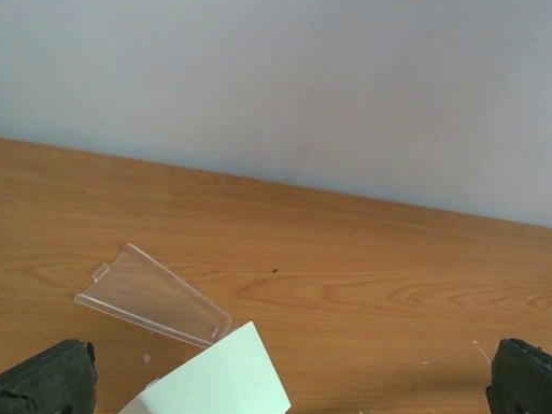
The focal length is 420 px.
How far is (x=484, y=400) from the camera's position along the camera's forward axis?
17.74 inches

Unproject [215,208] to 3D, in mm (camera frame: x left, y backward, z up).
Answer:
(78, -548, -1)

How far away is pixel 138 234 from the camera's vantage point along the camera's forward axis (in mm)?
475

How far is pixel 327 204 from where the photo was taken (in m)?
0.628

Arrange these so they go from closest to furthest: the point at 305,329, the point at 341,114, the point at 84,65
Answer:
1. the point at 305,329
2. the point at 84,65
3. the point at 341,114

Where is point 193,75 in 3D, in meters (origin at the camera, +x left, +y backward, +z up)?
(0.100, -0.513, 0.159)

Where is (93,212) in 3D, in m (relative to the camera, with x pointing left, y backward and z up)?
(0.206, -0.478, -0.006)

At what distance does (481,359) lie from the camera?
1.619 feet

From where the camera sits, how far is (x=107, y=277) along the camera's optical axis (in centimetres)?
41.8

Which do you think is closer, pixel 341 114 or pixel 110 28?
pixel 110 28

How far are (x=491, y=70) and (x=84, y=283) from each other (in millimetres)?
560

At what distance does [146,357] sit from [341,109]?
388 millimetres

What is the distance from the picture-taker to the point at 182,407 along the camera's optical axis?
24.2 cm

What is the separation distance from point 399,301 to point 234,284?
0.213m

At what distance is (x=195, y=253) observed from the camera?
0.481 m

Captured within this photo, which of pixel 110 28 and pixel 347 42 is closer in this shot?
pixel 110 28

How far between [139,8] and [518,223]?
0.724m

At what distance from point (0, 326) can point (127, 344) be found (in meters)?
0.104

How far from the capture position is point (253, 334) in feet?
0.956

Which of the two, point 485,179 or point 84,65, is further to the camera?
point 485,179

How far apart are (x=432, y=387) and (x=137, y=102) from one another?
0.477 meters

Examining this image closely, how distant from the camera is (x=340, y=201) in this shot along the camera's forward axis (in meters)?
0.646

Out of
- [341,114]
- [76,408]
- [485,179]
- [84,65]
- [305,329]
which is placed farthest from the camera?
[485,179]
